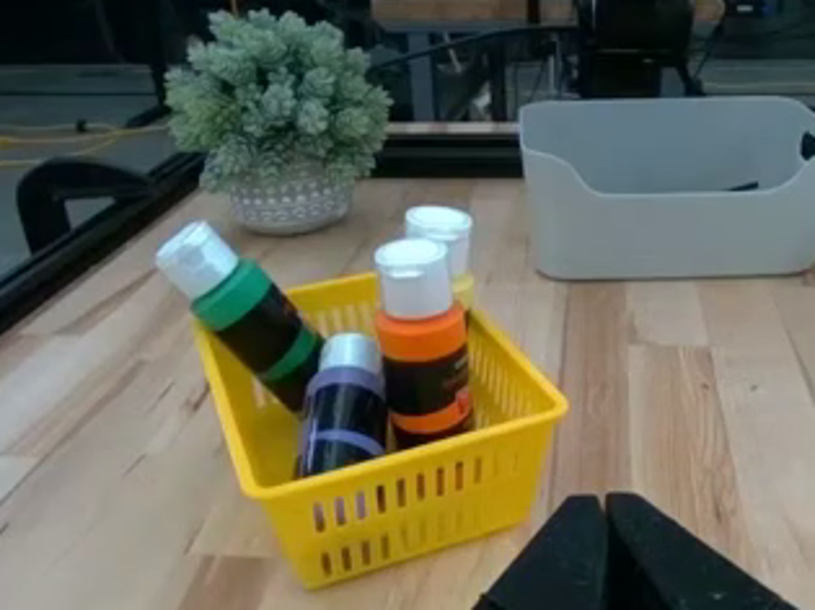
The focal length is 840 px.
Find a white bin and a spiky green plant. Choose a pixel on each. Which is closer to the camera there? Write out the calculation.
White bin: at (637, 164), depth ≈ 61.1 cm
Spiky green plant: at (275, 99), depth ≈ 52.4 cm
Depths: 52.4 < 61.1
Closer to the camera: spiky green plant
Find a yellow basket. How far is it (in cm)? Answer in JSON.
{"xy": [379, 513], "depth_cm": 28.4}
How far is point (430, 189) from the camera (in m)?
0.692
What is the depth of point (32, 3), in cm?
489.2
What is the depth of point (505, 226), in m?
0.615
